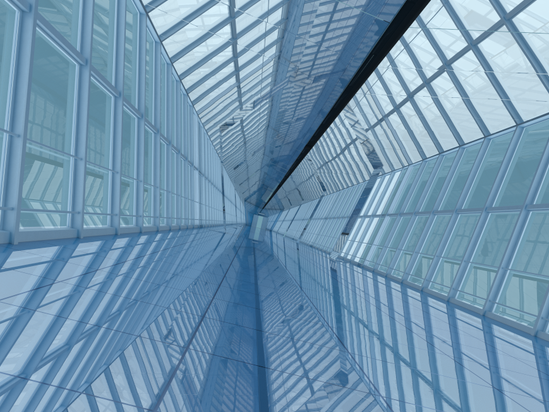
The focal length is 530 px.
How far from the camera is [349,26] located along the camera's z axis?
294 inches

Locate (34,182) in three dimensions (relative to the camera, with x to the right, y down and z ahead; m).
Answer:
(-11.50, -1.17, 26.58)

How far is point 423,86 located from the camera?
9.99 meters

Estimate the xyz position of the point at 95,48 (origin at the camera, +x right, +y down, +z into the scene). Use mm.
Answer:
(-10131, -8584, 29149)

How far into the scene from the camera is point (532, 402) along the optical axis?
12.9ft

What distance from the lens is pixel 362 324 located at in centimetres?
567

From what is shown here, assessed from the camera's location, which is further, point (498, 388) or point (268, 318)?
point (268, 318)

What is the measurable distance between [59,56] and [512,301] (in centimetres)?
2863

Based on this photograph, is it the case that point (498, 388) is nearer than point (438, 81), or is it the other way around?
point (498, 388)

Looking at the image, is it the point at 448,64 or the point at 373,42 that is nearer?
the point at 373,42

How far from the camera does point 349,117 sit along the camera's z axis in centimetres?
1329

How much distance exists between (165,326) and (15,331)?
3.23 ft

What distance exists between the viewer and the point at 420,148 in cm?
1851

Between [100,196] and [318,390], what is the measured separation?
20.9m

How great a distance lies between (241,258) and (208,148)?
45.0 feet

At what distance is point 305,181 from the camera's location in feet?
113

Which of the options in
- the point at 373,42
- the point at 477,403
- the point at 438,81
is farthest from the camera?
the point at 438,81

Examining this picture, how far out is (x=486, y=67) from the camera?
860 cm

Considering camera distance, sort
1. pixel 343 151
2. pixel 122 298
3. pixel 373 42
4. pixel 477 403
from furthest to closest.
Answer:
pixel 343 151 → pixel 373 42 → pixel 122 298 → pixel 477 403

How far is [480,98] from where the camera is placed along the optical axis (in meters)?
10.8

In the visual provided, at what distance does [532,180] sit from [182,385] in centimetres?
1088

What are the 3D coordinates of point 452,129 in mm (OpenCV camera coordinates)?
(4860, -2014, 14604)

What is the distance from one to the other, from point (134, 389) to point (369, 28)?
615cm
